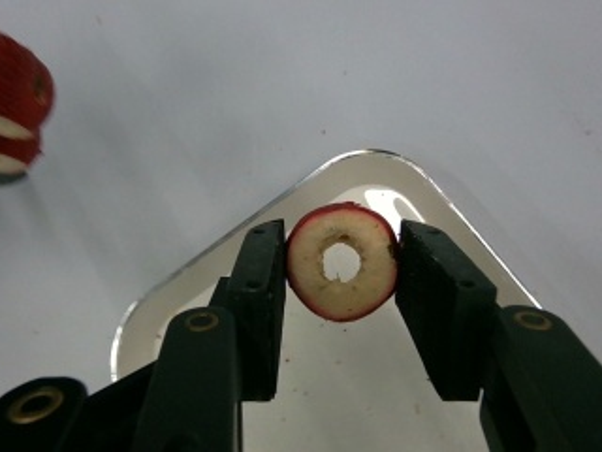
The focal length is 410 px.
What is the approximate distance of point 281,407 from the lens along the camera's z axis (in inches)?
6.45

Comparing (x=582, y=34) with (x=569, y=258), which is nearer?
(x=569, y=258)

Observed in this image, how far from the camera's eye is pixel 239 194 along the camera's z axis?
0.644 ft

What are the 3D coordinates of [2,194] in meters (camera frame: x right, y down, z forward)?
(-0.169, -0.018, 0.232)

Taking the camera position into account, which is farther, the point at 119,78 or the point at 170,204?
the point at 119,78

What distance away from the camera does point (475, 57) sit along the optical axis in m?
0.185

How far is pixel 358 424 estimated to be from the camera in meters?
0.155

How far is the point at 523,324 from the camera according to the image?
65 mm

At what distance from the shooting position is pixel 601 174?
0.523 feet

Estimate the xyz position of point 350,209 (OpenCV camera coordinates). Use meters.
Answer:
(0.011, -0.003, 0.086)

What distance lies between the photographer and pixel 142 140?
8.62 inches

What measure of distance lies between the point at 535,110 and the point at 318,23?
11.3cm

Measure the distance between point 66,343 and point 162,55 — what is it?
0.161m

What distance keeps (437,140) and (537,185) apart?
44 millimetres

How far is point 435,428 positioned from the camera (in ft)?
0.488

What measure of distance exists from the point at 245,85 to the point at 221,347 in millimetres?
176

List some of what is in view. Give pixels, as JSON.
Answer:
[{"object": "cored red fruit ring", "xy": [343, 260]}]

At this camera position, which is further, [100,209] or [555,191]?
[100,209]
